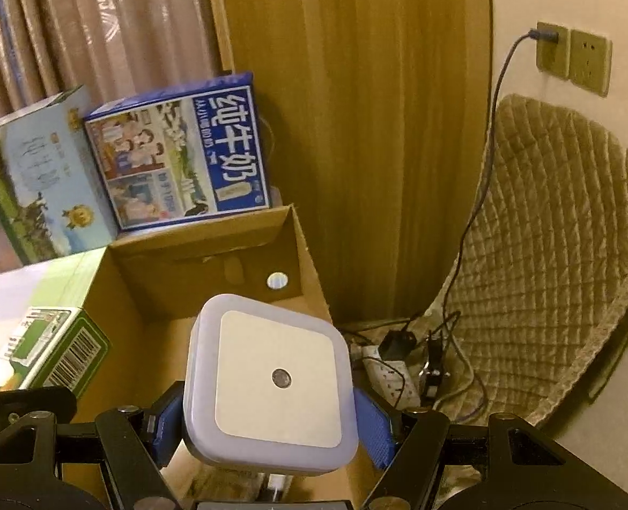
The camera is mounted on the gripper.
Question: Need depth of the square white night light at (273, 385) from the camera. Reply in plain English.
Answer: I'd say 11.8 cm.

Question: For my depth test, please say which of the spot at (198, 152) and the medicine box at (53, 353) is the farther object. Reply in plain English.
Answer: Probably the spot at (198, 152).

Question: At what distance from the camera does the quilted chair at (568, 256) appear? Reply in plain English.
Answer: Depth: 51.1 cm.

Question: i need the depth for the spot at (135, 287)
Reply in plain English.
Answer: 43.4 cm.

Question: Give me the direct distance from the medicine box at (53, 353) to the quilted chair at (568, 256). Reply in plain English.
Answer: Around 61.4 cm, point to point.

Question: Which is further off, the spot at (275, 243) or the power strip at (391, 369)? Reply in plain English.
Answer: I think the power strip at (391, 369).

Question: What distance separates the square white night light at (273, 385) from the power strip at (391, 369)? Reply in plain English.
Answer: I'd say 65.5 cm.

Question: Can you see whether the spot at (338, 359) or the spot at (339, 278) is farther from the camera? Reply in plain English.
Answer: The spot at (339, 278) sits farther back.

